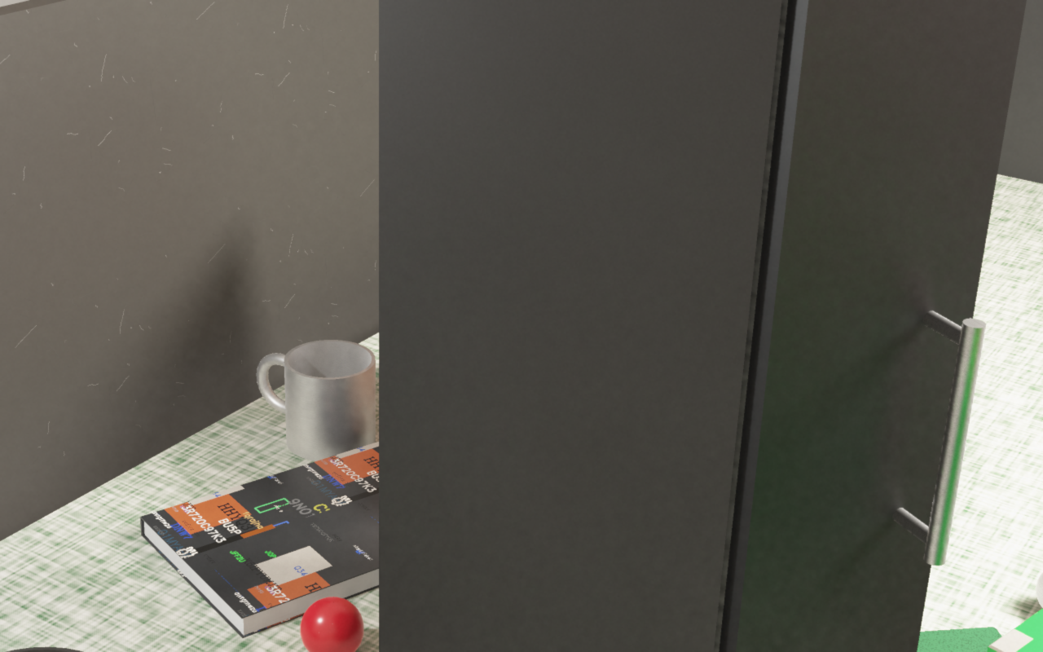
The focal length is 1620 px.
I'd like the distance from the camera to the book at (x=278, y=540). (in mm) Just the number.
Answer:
1191
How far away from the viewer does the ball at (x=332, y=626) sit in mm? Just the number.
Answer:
1066
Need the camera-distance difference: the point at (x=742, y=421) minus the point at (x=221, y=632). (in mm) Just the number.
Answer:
-334
